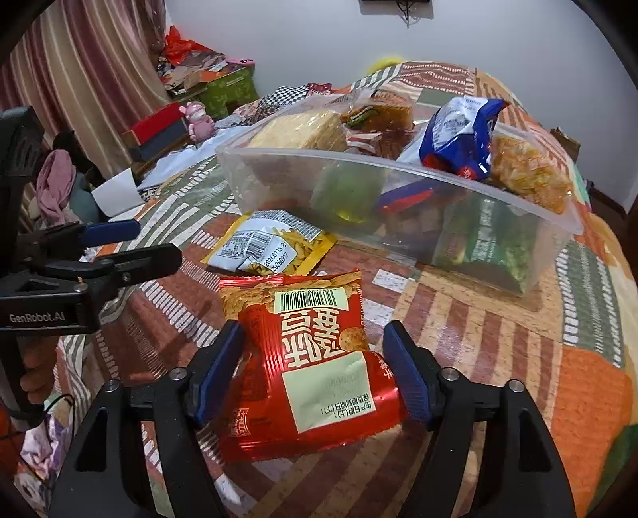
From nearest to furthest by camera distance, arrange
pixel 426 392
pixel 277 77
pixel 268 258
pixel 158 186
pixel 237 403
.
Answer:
pixel 426 392 < pixel 237 403 < pixel 268 258 < pixel 158 186 < pixel 277 77

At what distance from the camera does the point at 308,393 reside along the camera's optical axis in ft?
0.28

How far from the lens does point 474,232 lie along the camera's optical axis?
11.7 centimetres

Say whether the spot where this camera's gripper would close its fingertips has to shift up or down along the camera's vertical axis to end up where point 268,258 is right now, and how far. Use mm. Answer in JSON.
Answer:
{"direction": "up", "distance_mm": 40}

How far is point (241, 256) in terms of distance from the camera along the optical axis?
163 mm

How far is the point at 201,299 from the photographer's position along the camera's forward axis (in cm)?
16.5

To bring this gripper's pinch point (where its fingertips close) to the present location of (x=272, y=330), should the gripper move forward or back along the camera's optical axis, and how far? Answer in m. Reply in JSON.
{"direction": "back", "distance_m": 0.030}

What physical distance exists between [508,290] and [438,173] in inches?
3.79

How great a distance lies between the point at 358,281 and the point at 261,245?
0.07m

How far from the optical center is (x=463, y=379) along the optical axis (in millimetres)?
66

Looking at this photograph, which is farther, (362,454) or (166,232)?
(166,232)

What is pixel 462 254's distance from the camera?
0.13 metres

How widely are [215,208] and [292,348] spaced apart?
21.4 centimetres

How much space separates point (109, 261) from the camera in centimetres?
8.8

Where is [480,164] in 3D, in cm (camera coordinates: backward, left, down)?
(-10.6, -9.4, -5.6)

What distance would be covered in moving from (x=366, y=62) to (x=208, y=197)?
1.49 m

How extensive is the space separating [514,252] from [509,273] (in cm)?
2.0

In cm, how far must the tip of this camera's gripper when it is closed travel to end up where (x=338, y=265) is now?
5.2

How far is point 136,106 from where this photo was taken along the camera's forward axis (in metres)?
1.09

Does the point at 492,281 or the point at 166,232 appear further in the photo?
the point at 166,232

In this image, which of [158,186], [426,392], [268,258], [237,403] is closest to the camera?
[426,392]

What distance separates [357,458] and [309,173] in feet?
0.52

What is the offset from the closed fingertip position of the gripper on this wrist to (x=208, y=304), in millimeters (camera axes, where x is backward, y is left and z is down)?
(-31, 74, -9)

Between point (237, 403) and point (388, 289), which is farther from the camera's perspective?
point (388, 289)

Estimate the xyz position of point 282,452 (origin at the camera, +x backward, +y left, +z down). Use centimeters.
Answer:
(-7.8, 1.2, 7.6)

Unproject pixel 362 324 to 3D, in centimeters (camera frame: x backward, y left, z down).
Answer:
(-10.9, -2.3, 2.7)

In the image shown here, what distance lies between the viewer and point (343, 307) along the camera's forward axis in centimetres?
11.1
